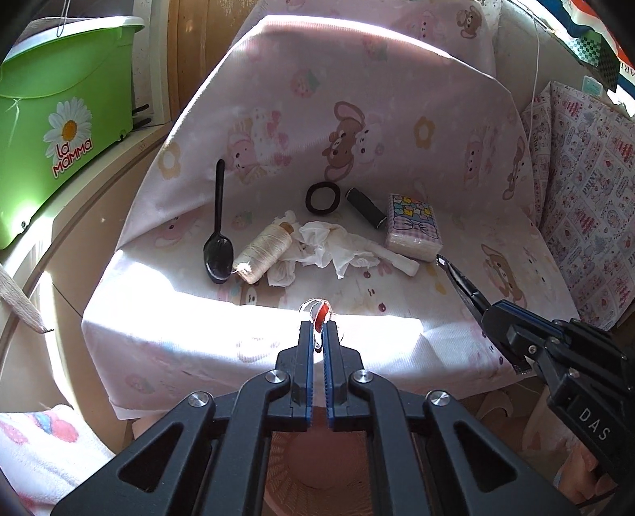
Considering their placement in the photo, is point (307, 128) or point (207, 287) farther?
point (307, 128)

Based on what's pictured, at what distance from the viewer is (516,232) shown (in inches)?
11.92

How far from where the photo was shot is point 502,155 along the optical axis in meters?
0.243

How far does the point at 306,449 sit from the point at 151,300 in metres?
0.456

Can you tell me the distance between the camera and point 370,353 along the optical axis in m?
0.158

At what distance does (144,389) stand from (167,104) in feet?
1.829

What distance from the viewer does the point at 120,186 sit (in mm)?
335

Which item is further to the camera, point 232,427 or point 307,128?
point 307,128

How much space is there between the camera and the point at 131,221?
19.2cm

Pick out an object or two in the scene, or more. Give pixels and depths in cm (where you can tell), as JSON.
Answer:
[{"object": "black spoon", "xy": [218, 236], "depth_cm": 18.7}, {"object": "tissue pack", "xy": [414, 227], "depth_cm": 21.6}, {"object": "small red-and-clear candy wrapper", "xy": [317, 310]}, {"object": "green bin", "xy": [53, 126]}, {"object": "dark spool", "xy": [365, 207], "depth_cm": 25.5}, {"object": "black hair tie", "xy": [323, 197]}]

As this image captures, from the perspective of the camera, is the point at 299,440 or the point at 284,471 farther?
the point at 299,440

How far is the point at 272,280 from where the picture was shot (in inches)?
7.39

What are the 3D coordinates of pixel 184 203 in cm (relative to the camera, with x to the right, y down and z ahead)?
(-12.8, -5.4, 21.2)

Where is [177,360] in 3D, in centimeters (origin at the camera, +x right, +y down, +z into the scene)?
(-9.8, 7.1, 14.3)

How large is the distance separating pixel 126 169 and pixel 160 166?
27.7 cm

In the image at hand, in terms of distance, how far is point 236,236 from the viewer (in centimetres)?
22.3

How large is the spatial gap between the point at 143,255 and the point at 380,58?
0.295 m

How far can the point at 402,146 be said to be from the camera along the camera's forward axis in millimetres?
240
